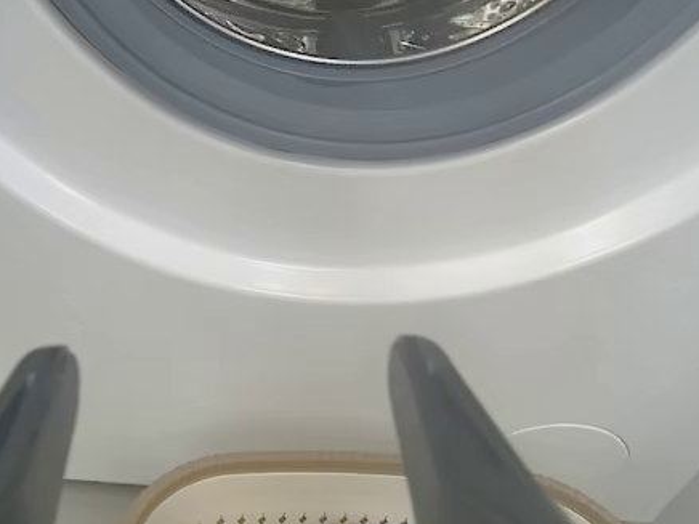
The distance from the camera to point (164,80) is 32.3 centimeters.
Point (268,507) has a depth from the camera of 43.8 centimeters.
The camera is separated from point (518,303) by 42.0 centimeters.
Of point (286,47) and point (395,282), the more remote from the camera is point (395,282).
